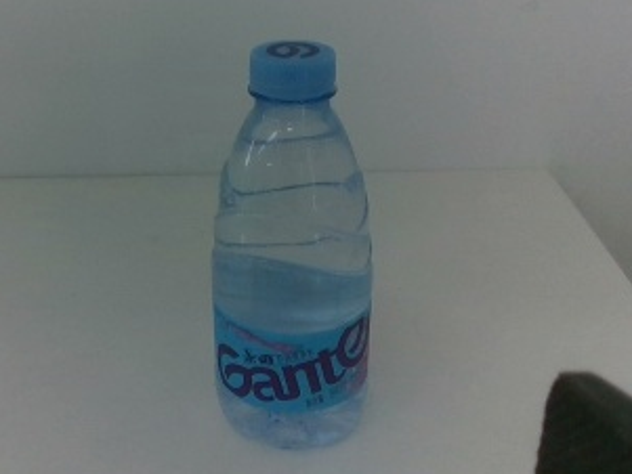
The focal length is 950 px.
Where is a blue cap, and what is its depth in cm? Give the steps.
Position in the image: (290, 63)
Edges: (250, 72), (334, 72)
Apparent size = 334 - 250 = 84 px
Physical size: about 3.0 cm
Distance from the camera = focal length * physical size / apparent size = 950 * 3.0 / 84 = 33.9 cm
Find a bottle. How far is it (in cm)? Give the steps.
Position in the image: (290, 223)
Edges: (291, 42), (291, 447)
Apparent size = 447 - 42 = 405 px
Physical size: about 16.3 cm
Distance from the camera = focal length * physical size / apparent size = 950 * 16.3 / 405 = 38.2 cm
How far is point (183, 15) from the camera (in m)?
0.612
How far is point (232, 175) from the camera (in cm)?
36.5
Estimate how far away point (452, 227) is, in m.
0.582
